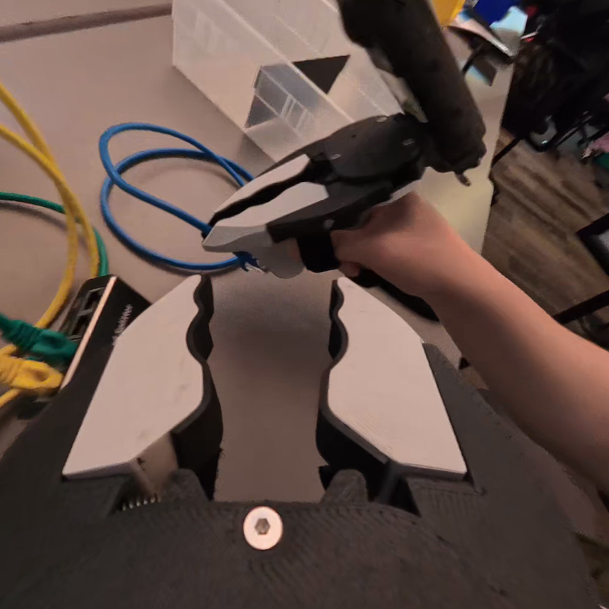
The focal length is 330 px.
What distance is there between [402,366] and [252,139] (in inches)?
15.42

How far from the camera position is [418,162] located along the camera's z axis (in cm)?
18.2

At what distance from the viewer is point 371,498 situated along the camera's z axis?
0.070 m

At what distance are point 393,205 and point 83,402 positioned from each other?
199 mm

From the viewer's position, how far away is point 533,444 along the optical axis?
1.740ft

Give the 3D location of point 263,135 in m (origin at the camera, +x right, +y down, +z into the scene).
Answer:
(-0.050, -0.202, 0.383)

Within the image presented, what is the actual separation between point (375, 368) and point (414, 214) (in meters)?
0.156

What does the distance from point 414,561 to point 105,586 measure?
0.043 metres

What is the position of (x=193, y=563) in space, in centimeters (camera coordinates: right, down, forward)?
(-1.6, 3.7, 4.5)

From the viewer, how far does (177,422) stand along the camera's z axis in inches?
2.66

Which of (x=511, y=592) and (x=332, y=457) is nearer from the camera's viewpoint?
(x=511, y=592)

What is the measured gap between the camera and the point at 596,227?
26.14 inches

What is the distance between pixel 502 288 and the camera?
0.778 ft

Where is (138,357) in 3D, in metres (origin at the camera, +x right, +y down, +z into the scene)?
(-0.045, 0.014, 0.083)

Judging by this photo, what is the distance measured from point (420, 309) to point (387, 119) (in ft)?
0.720

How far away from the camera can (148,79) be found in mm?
367

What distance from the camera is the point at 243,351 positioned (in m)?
0.261

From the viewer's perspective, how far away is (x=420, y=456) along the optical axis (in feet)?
0.217

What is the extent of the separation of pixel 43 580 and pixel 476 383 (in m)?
0.845
